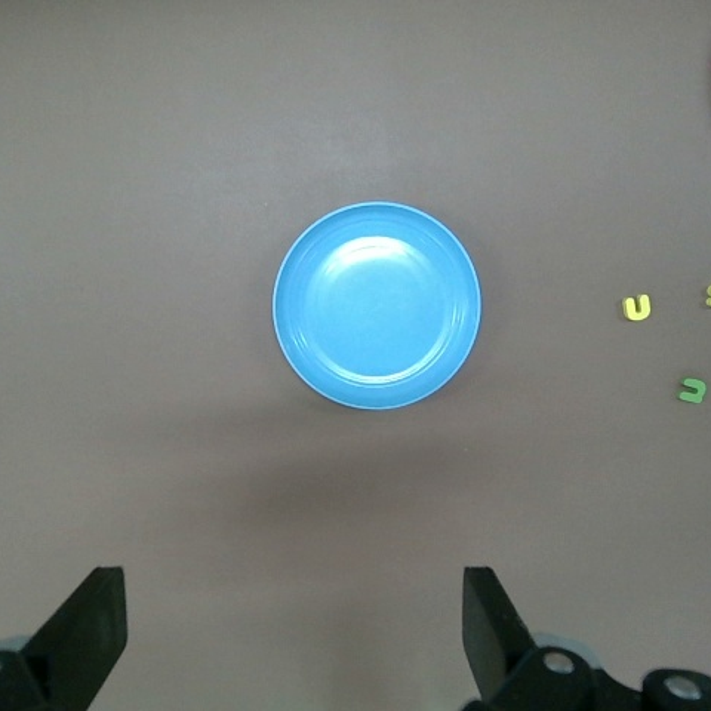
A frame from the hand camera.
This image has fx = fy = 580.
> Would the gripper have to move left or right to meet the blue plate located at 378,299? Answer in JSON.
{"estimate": "right"}
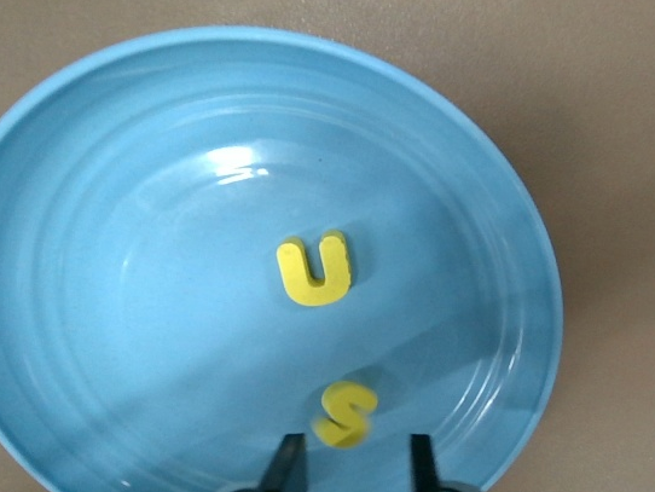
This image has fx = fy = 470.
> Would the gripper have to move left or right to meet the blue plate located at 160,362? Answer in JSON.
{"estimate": "left"}
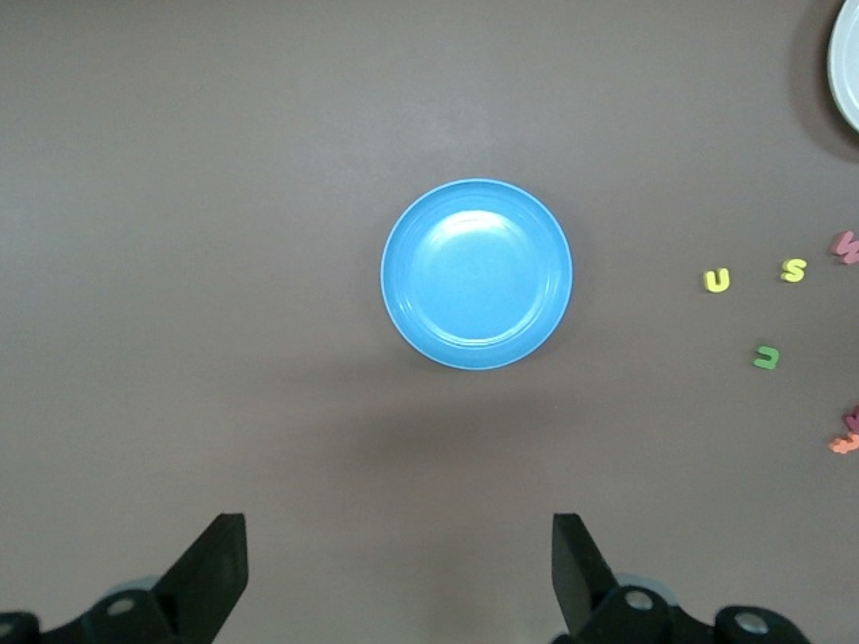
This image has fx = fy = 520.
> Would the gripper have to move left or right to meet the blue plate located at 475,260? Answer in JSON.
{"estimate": "right"}
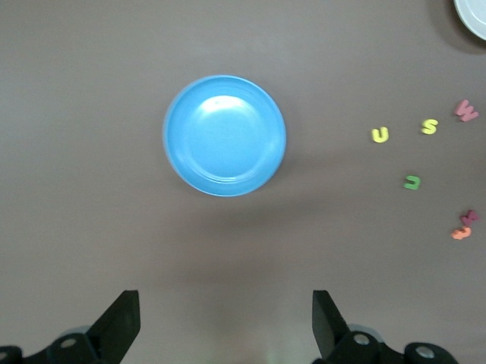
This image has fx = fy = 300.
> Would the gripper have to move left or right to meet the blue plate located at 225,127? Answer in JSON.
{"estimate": "left"}
